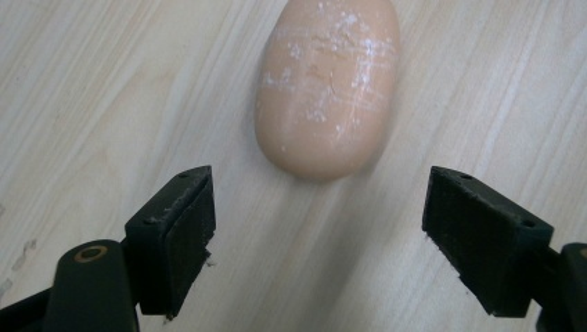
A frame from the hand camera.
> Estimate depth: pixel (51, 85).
16.3 cm
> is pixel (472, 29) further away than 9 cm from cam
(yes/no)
Yes
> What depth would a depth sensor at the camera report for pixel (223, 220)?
14.7 cm
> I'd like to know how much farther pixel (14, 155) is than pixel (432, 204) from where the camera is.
6.7 cm
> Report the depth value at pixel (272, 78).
13.1 cm
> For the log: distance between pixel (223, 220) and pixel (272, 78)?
7.1 cm
